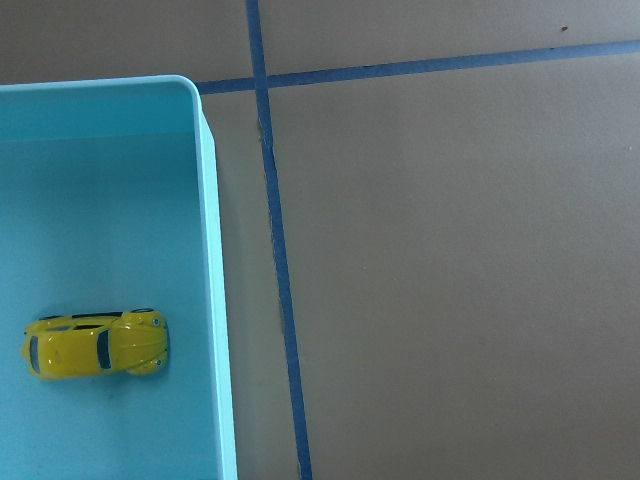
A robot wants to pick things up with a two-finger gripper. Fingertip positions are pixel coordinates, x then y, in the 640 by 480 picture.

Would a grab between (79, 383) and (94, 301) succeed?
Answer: Yes

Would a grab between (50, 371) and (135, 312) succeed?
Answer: No

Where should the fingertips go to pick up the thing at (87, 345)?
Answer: [[95, 302], [98, 382]]

